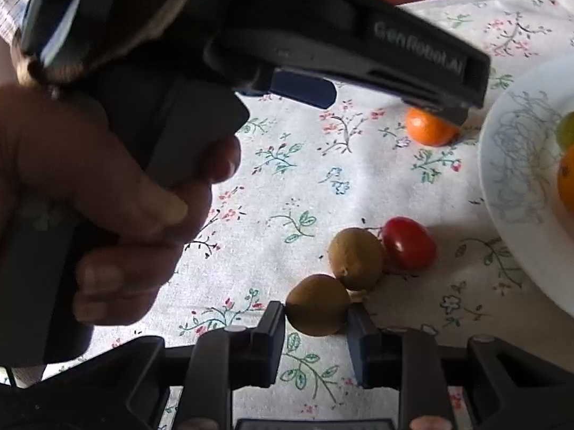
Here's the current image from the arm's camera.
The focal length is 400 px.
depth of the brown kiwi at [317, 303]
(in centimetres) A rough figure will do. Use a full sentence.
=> The brown kiwi at [317, 303] lies at roughly 14 cm from the camera.
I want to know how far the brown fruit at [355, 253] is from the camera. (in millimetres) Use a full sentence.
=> In this image, the depth of the brown fruit at [355, 253] is roughly 173 mm.
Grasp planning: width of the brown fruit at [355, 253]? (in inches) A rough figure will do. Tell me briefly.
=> Edge to edge, the brown fruit at [355, 253] spans 1 in.
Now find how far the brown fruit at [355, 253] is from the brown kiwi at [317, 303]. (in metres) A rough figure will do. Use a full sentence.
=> In the real scene, the brown kiwi at [317, 303] and the brown fruit at [355, 253] are separated by 0.04 m, point to point.
